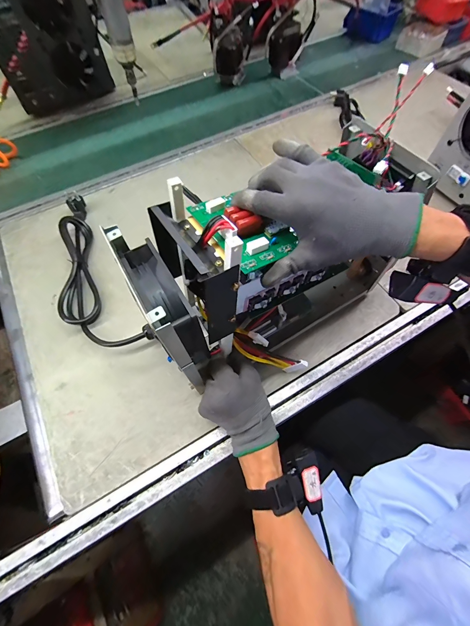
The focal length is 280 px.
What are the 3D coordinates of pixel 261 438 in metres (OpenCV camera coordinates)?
(0.033, 0.160, 0.352)

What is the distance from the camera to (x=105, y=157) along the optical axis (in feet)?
2.402

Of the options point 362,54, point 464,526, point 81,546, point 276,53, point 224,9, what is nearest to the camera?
point 464,526

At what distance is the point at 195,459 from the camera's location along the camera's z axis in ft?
1.308

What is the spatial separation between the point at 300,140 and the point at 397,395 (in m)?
1.291

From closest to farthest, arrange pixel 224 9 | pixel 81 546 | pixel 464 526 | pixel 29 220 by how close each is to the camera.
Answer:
1. pixel 464 526
2. pixel 81 546
3. pixel 29 220
4. pixel 224 9

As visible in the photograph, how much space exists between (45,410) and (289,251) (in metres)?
0.436

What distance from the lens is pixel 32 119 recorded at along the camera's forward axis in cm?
82.1

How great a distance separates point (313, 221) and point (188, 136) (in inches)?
26.60

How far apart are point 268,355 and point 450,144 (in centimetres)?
57.6

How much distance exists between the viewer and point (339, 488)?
17.78 inches

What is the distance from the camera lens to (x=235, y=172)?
693 millimetres

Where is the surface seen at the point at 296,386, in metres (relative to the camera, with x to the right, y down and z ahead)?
(0.096, 0.114, 0.430)

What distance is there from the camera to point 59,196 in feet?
2.143

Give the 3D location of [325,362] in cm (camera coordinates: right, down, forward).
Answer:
(14.7, 8.0, 45.1)

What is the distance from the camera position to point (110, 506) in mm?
373

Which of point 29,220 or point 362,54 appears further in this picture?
point 362,54

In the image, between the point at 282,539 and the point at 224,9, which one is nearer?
the point at 282,539

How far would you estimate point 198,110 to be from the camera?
822mm

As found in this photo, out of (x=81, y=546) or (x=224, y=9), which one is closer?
(x=81, y=546)

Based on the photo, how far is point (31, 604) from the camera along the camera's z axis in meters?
0.468

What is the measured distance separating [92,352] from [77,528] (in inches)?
9.57

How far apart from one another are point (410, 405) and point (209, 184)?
4.646 feet
